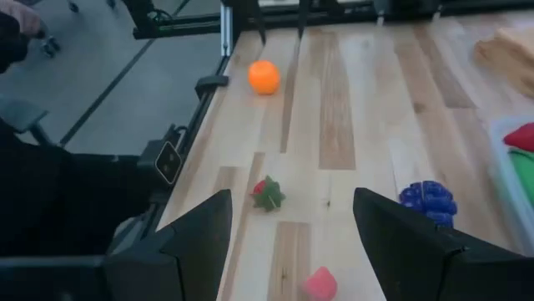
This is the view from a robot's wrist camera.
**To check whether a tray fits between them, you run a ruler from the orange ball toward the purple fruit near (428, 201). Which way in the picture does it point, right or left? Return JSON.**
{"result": "right"}

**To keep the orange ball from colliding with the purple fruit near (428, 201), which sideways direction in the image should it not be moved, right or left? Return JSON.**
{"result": "right"}

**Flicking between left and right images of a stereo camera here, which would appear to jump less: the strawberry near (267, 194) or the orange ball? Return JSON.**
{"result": "the orange ball"}

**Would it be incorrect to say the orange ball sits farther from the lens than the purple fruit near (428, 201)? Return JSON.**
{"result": "no"}

